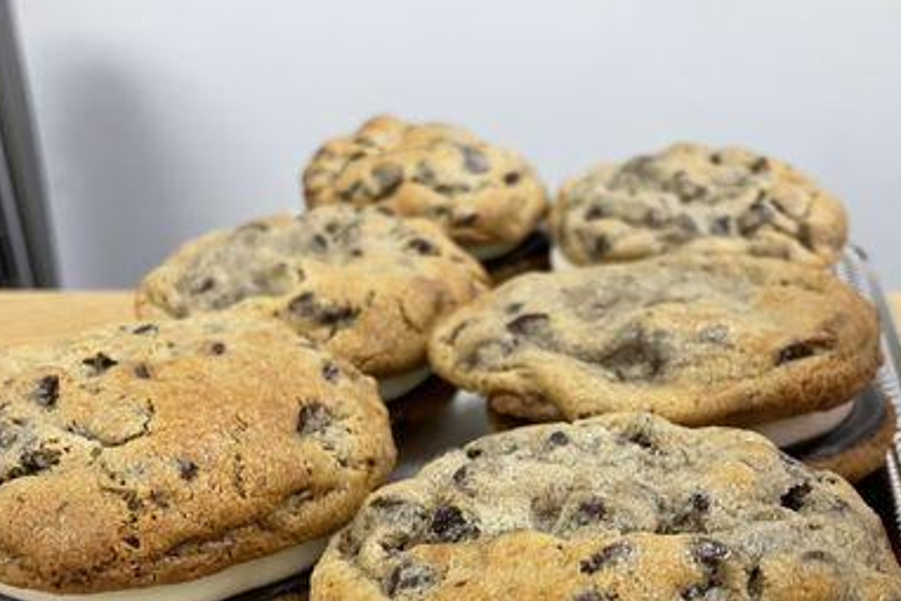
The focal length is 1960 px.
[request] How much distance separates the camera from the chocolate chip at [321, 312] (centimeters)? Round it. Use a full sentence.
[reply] Relative to the camera, the chocolate chip at [321, 312] sits at a depth of 44 cm.
